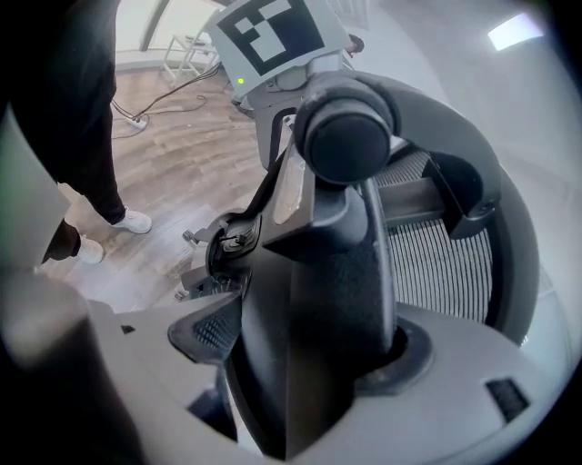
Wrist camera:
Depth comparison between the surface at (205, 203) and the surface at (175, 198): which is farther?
the surface at (205, 203)
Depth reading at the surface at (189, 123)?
825 mm
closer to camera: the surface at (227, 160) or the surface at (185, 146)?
the surface at (185, 146)
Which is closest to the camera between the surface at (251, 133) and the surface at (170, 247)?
the surface at (170, 247)
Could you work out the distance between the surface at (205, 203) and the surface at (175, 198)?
217 mm
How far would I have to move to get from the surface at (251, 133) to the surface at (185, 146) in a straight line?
809 mm
